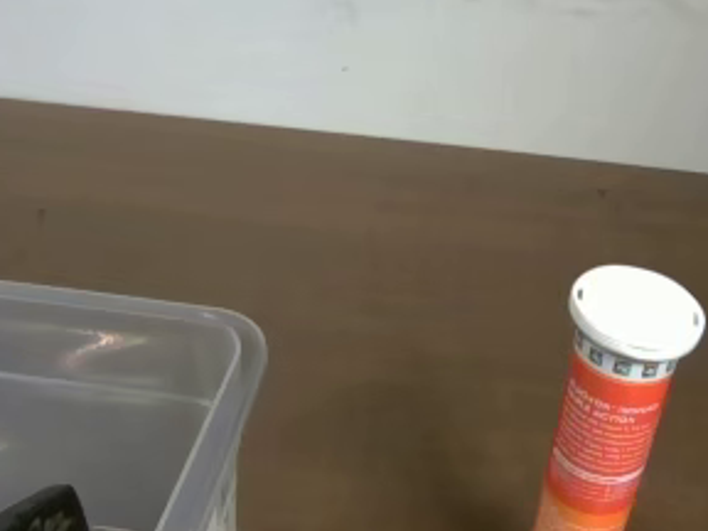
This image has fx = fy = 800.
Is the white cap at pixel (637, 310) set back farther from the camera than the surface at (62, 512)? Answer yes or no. Yes
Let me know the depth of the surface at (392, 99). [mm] ~622mm
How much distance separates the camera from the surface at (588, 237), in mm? ~515mm
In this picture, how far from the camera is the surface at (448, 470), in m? ~0.34m
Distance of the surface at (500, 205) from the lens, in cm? ~55cm
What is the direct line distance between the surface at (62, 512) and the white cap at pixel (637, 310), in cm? ~15cm
